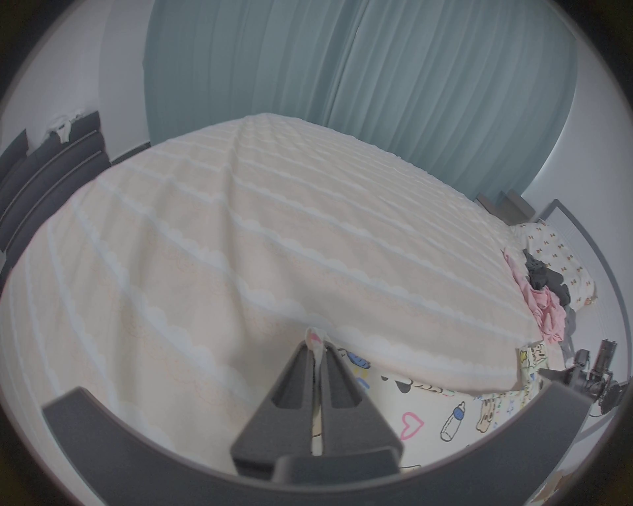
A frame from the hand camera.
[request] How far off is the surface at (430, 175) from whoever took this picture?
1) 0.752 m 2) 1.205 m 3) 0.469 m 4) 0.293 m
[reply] 1
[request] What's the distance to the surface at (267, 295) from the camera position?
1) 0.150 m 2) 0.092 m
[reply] 1
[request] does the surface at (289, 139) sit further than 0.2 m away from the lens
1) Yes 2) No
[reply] 1
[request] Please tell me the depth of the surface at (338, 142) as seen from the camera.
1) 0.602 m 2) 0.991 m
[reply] 1
